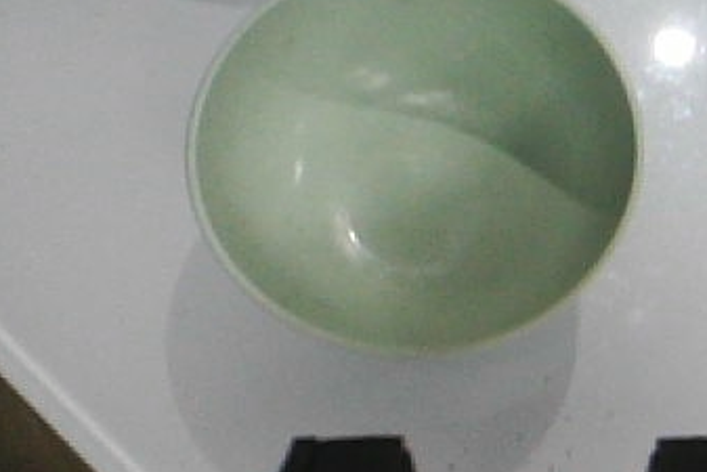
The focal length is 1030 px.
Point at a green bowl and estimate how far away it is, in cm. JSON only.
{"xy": [414, 131], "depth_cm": 35.4}
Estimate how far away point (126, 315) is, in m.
0.35
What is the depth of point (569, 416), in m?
0.34
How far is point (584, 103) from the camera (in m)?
0.33
